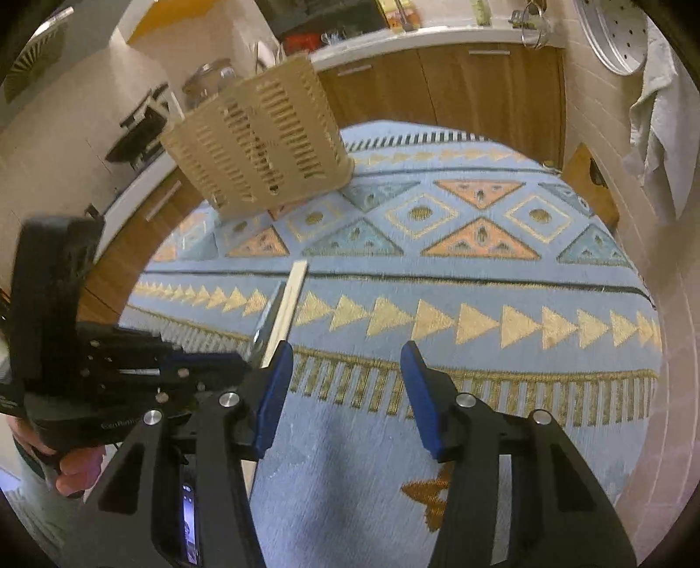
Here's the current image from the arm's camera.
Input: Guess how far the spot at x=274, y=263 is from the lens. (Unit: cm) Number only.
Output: 23.6
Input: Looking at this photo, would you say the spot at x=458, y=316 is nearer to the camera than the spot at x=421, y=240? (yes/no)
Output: Yes
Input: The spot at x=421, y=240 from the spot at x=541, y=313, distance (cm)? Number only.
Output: 10.2
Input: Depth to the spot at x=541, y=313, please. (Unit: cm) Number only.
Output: 13.3
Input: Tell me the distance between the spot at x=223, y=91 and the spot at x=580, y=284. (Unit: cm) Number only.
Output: 32.1
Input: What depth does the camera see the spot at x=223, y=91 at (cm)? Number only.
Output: 17.6
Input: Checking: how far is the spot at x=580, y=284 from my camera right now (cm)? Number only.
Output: 13.1
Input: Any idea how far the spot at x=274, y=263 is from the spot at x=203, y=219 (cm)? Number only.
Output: 20.8
